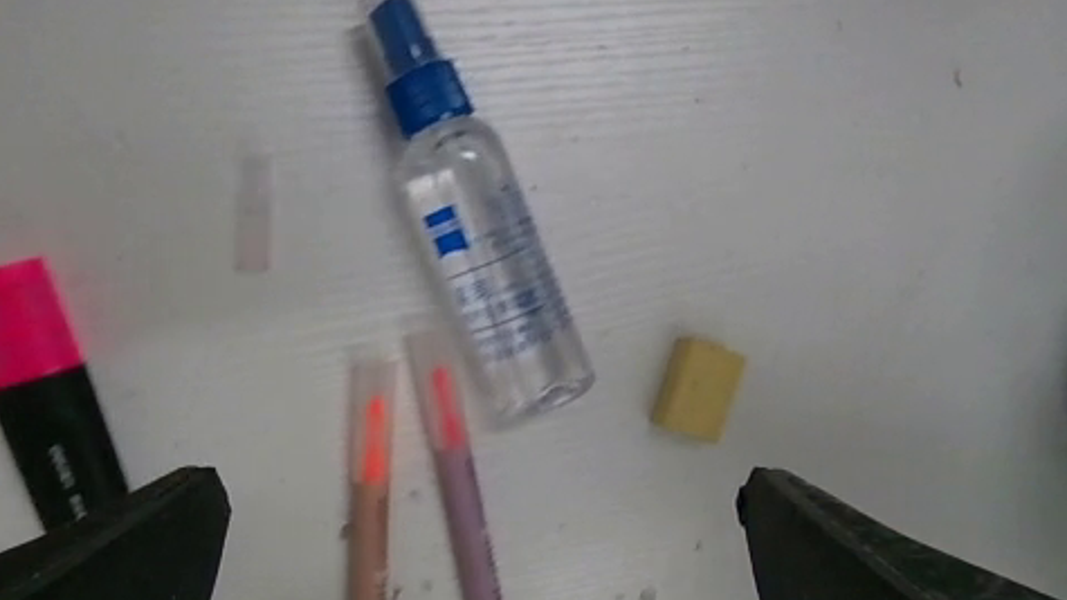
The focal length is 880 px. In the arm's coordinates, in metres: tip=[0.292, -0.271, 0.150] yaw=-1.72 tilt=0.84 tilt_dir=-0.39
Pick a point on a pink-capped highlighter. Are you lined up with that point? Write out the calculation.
Pink-capped highlighter: pixel (7, 304)
Spot straight below the gripper: (391, 410)
Error right in the picture ~ -0.106 m
Error up in the picture ~ 0.034 m
Picture right, in the arm's axes = (cos(yaw), sin(yaw)) = (cos(-1.72), sin(-1.72)) = (-0.149, -0.989)
Picture up, in the arm's axes = (-sin(yaw), cos(yaw)) = (0.989, -0.149)
Move = error right * picture right + error up * picture up = -0.106 * (-0.149, -0.989) + 0.034 * (0.989, -0.149) = (0.049, 0.100) m
Target = tip + move = (0.292, -0.271) + (0.049, 0.100) = (0.341, -0.171) m
Distance to move = sqrt(0.049**2 + 0.100**2) = 0.111 m
Lined up (within 0.02 m)? 0.111 >= 0.02, so no
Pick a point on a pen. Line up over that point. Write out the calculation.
Pen: pixel (432, 360)
Spot straight below the gripper: (391, 410)
Error right in the picture ~ 0.014 m
Error up in the picture ~ 0.015 m
Picture right, in the arm's axes = (cos(yaw), sin(yaw)) = (cos(-1.72), sin(-1.72)) = (-0.149, -0.989)
Picture up, in the arm's axes = (-sin(yaw), cos(yaw)) = (0.989, -0.149)
Move = error right * picture right + error up * picture up = 0.014 * (-0.149, -0.989) + 0.015 * (0.989, -0.149) = (0.013, -0.016) m
Target = tip + move = (0.292, -0.271) + (0.013, -0.016) = (0.305, -0.287) m
Distance to move = sqrt(0.013**2 + (-0.016)**2) = 0.021 m
Lined up to begin with (within 0.02 m)? 0.021 >= 0.02, so no
